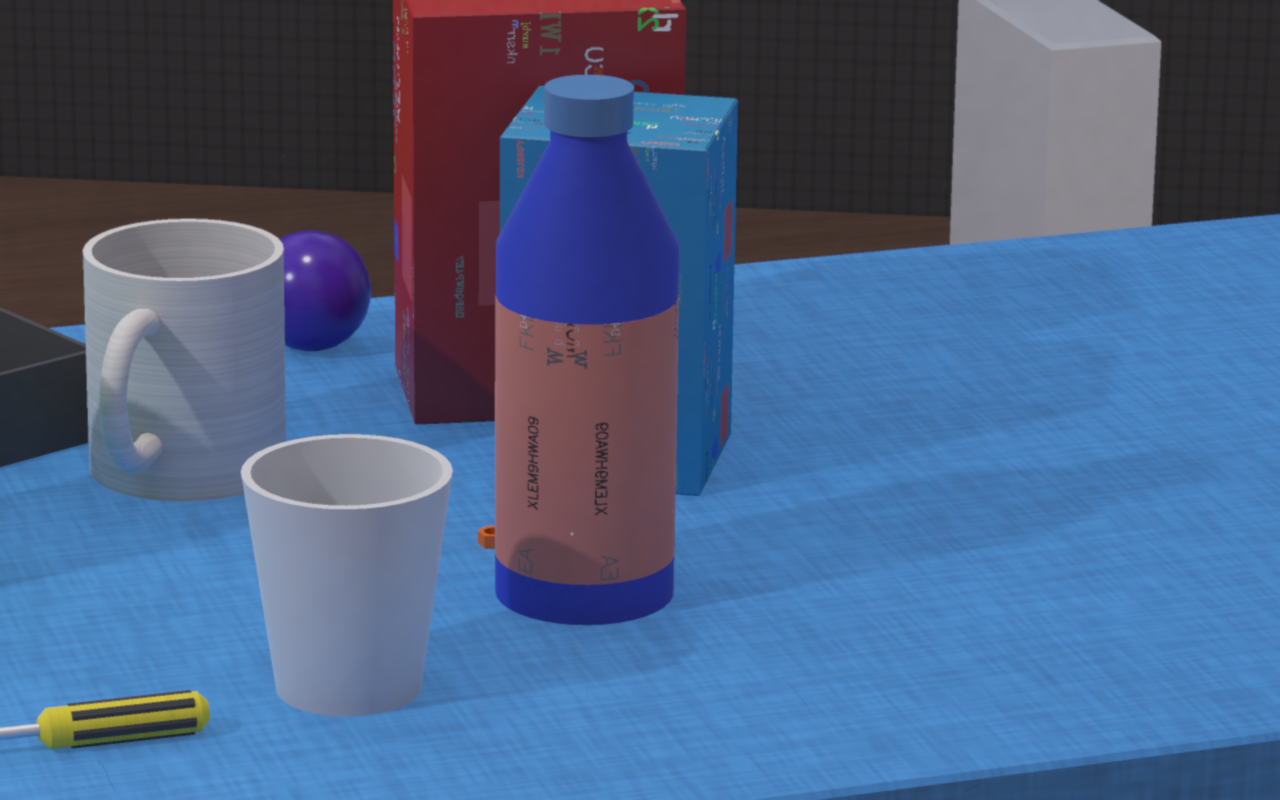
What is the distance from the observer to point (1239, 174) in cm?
513.5

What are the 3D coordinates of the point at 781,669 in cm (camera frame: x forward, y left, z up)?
(157.7, -4.7, -9.0)

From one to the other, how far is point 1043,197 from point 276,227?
1.504 meters

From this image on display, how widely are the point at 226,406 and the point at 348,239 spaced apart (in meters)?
3.384

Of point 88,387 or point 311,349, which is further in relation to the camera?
point 311,349

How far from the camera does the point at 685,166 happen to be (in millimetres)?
1685

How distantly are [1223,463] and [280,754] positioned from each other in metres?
0.433

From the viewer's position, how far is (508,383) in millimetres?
1596

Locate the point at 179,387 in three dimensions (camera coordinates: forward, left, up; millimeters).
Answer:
(1701, 166, 5)

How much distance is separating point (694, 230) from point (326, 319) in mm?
214

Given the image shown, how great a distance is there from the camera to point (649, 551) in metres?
1.611

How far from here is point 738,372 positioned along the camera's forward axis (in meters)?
1.856

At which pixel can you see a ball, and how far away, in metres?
(322, 290), 1.846 metres

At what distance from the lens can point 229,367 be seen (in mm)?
1704

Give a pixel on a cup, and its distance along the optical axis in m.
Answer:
(347, 566), 1.509 m

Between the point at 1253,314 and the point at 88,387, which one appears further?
the point at 1253,314

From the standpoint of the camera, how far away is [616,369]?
158.1cm

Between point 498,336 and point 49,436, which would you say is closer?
point 498,336

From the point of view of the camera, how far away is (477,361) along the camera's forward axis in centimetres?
179.0
